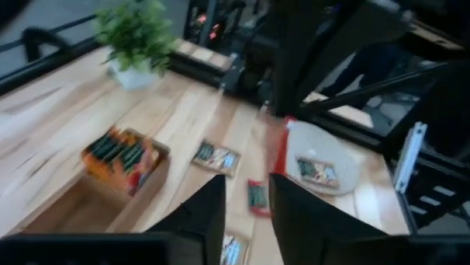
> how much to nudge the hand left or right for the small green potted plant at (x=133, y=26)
left by 17.7 centimetres
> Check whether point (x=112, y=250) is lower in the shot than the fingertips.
yes
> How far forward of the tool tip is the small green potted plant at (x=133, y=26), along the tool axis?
38.8 centimetres
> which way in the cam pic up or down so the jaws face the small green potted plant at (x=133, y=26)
up
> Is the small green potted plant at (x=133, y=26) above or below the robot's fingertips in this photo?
above
